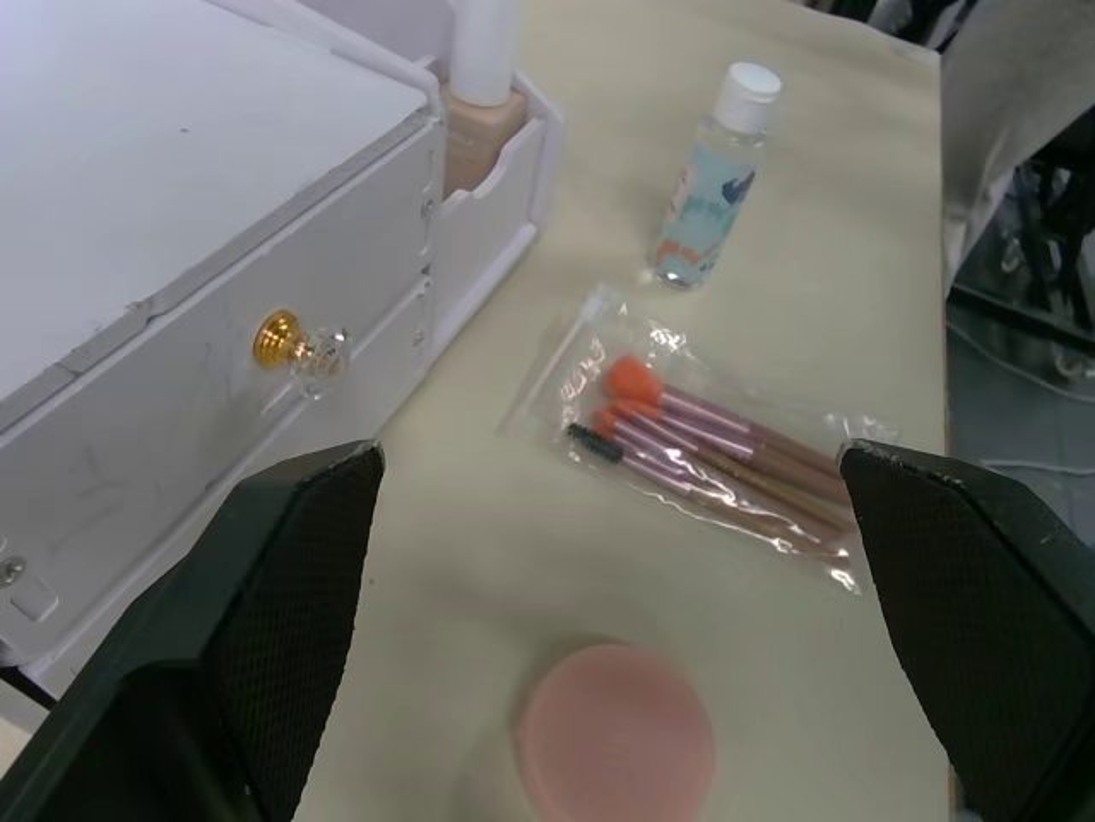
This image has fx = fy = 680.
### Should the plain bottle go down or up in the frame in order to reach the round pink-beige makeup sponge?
Down

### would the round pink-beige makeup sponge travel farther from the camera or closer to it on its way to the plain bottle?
Farther

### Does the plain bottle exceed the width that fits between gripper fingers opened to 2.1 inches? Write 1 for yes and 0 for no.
0

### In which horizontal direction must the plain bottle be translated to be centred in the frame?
Left

